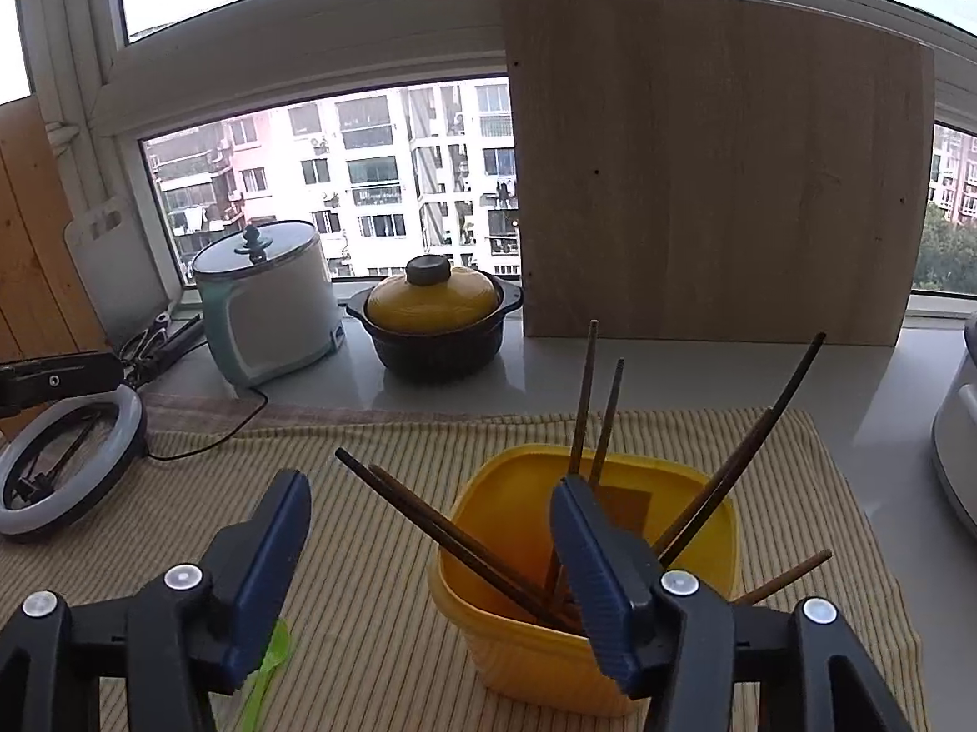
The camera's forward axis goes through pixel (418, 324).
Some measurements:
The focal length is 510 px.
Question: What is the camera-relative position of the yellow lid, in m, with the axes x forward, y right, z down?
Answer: (0.542, 0.012, -0.050)

